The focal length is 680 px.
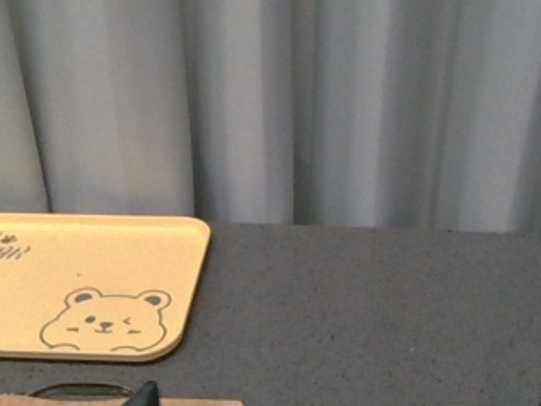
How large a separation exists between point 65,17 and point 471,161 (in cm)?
42.3

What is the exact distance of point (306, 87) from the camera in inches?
27.65

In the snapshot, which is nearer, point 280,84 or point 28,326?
point 28,326

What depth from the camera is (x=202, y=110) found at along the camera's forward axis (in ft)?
2.322

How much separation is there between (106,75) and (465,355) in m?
0.415

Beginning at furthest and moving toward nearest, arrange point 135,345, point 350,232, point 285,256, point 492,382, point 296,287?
point 350,232, point 285,256, point 296,287, point 135,345, point 492,382

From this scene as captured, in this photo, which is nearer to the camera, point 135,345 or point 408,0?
point 135,345

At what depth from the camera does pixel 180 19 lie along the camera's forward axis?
662 millimetres

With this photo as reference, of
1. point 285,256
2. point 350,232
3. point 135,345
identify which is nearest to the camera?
point 135,345

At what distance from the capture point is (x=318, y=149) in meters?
0.731

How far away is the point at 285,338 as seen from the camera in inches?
21.84

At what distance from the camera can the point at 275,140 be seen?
0.699 m

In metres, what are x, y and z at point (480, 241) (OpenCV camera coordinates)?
(0.216, 0.040, 0.697)

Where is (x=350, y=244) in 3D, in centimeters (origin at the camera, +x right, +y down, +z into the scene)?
(8.2, 4.4, 69.7)

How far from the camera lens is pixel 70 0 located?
63.7 centimetres

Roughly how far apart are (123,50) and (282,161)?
0.191m

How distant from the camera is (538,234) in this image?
0.752m

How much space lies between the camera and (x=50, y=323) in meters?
0.576

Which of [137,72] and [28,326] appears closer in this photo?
[28,326]

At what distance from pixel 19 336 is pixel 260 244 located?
0.825 feet

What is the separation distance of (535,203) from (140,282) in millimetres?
425

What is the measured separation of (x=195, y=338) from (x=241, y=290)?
0.079m

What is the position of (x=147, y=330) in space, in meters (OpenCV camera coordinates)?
(-0.102, 0.106, 0.562)
